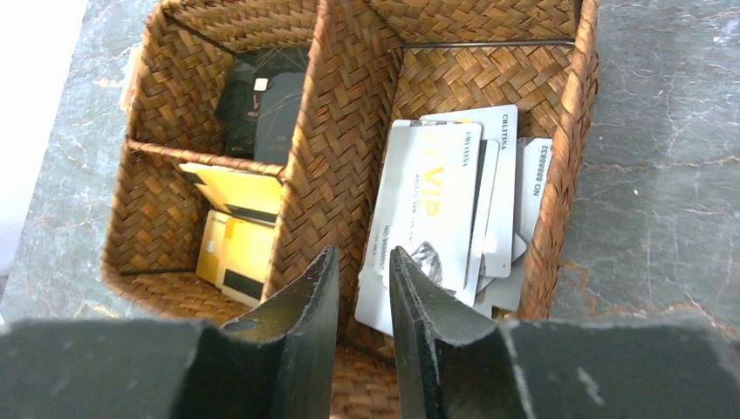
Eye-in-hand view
> distance camera the spot at [537, 305]
A rough figure will do. Tell me briefly.
The camera is 129 mm from the spot at [537, 305].
> whats closer to the camera the spot at [256, 195] or the spot at [712, 223]
Tell me briefly.
Looks like the spot at [712, 223].
> What distance separates the spot at [409, 253] from the camera? A rough figure will do. Tell me briefly.
Maybe 206 mm.
> camera to the spot at [450, 241] distance pls
A rough figure will do. Tell me briefly.
195 mm.
